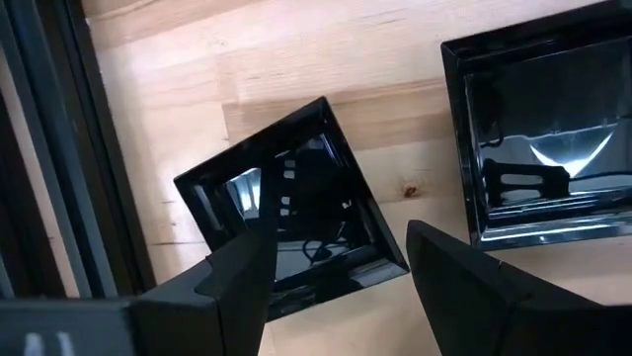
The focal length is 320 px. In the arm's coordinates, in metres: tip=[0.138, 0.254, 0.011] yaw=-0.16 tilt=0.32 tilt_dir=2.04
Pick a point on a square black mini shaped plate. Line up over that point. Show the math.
Square black mini shaped plate: pixel (281, 187)
Where the gripper would land: (348, 233)
Error right in the image ≈ -0.024 m
Error up in the image ≈ 0.015 m
Image right, in the arm's axes = (cos(yaw), sin(yaw)) = (cos(-0.16), sin(-0.16)) = (0.987, -0.159)
Image up, in the arm's axes = (-sin(yaw), cos(yaw)) = (0.159, 0.987)
Move = error right · image right + error up · image up = -0.024 · (0.987, -0.159) + 0.015 · (0.159, 0.987) = (-0.021, 0.019) m
Goal = tip + move = (0.138, 0.254) + (-0.021, 0.019) = (0.117, 0.273) m
Length of the move = √((-0.021)² + 0.019²) = 0.028 m
Lined up already (within 0.02 m)? 0.028 ≥ 0.02, so no
